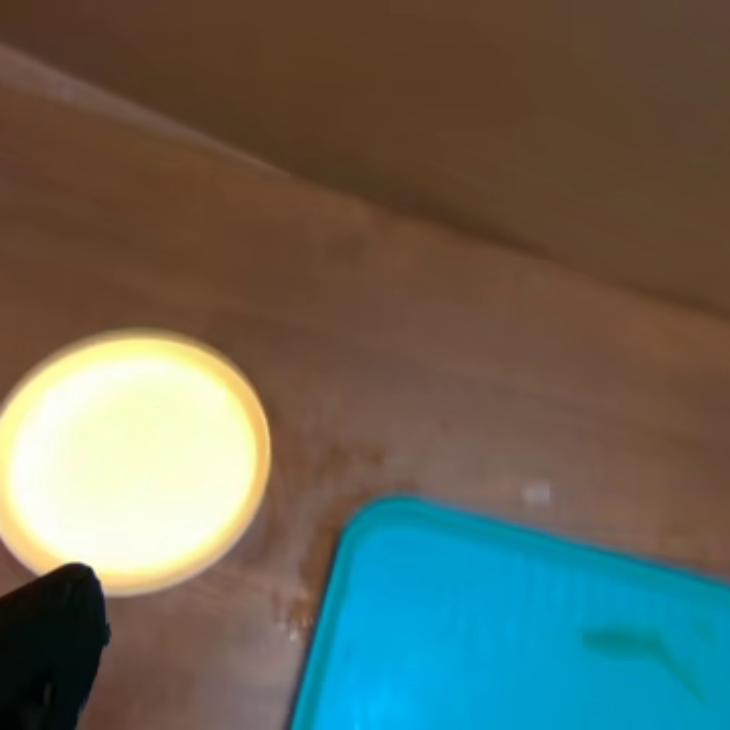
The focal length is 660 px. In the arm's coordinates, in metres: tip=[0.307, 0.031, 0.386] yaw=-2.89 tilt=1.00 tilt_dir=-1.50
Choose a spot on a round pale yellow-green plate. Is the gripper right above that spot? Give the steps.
Round pale yellow-green plate: pixel (126, 465)
Spot straight below the gripper: (255, 709)
Error right in the picture ~ -0.111 m
Error up in the picture ~ 0.154 m
Picture right, in the arm's axes = (cos(yaw), sin(yaw)) = (cos(-2.89), sin(-2.89)) = (-0.969, -0.249)
Picture up, in the arm's axes = (-sin(yaw), cos(yaw)) = (0.249, -0.969)
Move = error right * picture right + error up * picture up = -0.111 * (-0.969, -0.249) + 0.154 * (0.249, -0.969) = (0.146, -0.122) m
New position = tip + move = (0.307, 0.031) + (0.146, -0.122) = (0.453, -0.091) m
Length of the move = sqrt(0.146**2 + (-0.122)**2) = 0.190 m
Lined up (within 0.02 m)? 0.190 >= 0.02, so no
